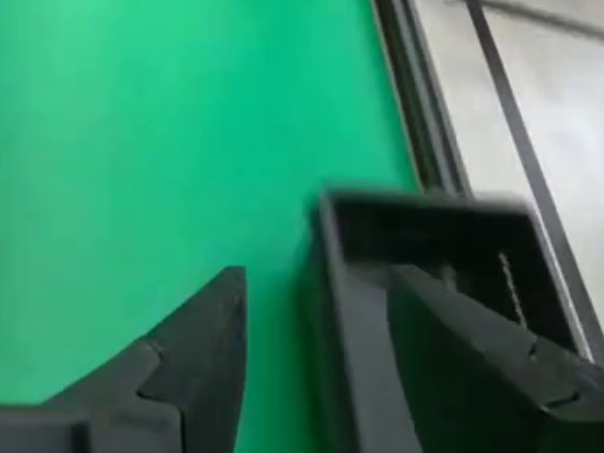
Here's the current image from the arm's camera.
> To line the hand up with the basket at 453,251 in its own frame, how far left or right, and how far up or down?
right 3.4 inches / down 2.9 inches
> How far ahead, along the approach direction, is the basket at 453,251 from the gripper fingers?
around 6.3 inches
